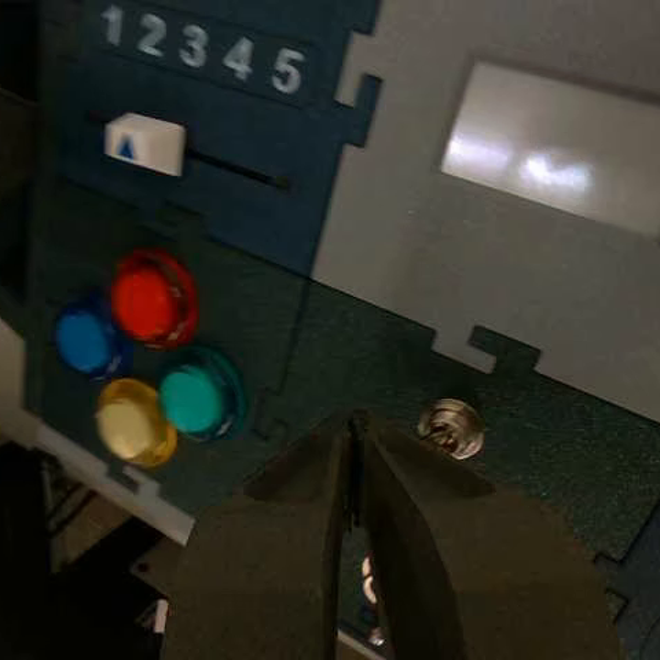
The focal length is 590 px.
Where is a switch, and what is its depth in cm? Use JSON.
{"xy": [143, 138], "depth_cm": 16.2}
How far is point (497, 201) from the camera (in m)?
0.14
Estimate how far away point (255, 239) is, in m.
0.17
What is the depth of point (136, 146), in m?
0.16
